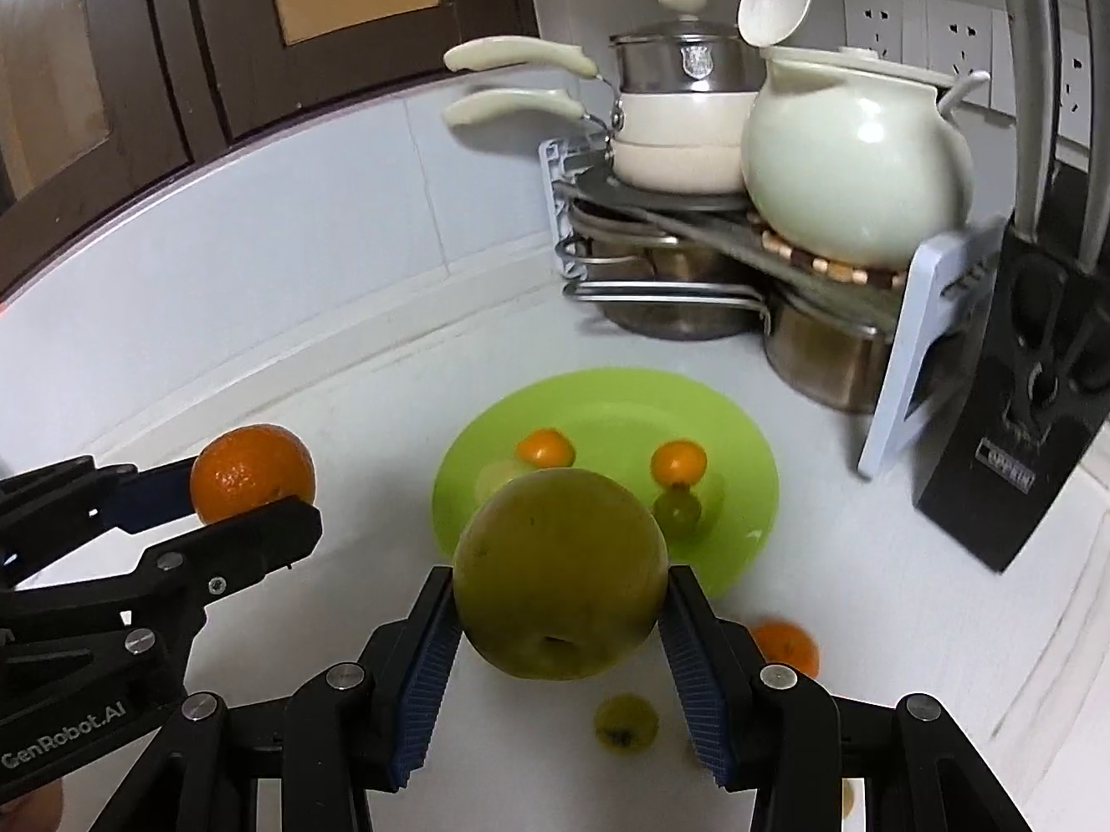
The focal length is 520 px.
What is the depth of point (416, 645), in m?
0.09
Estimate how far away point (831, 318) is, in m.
0.31
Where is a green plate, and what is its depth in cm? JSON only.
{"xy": [616, 416], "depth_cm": 38.2}
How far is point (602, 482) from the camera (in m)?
0.11
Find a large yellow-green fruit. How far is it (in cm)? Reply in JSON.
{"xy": [564, 564], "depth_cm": 9.6}
